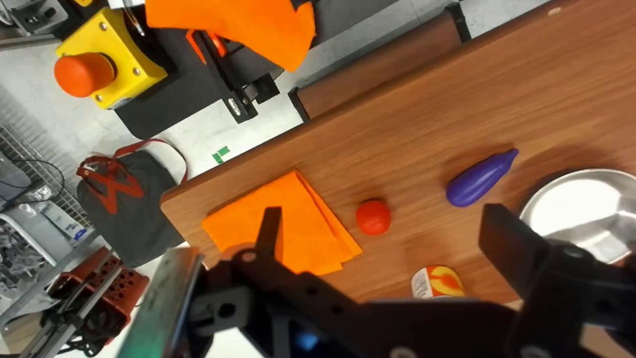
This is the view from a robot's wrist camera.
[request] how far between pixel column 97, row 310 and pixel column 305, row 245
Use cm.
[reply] 119.8 cm
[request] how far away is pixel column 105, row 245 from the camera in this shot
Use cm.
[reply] 141.5 cm
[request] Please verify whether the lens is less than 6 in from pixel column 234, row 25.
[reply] no
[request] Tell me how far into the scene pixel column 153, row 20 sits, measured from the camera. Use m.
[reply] 0.340 m
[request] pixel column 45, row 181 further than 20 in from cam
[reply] yes
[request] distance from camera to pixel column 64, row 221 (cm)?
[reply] 126.5 cm
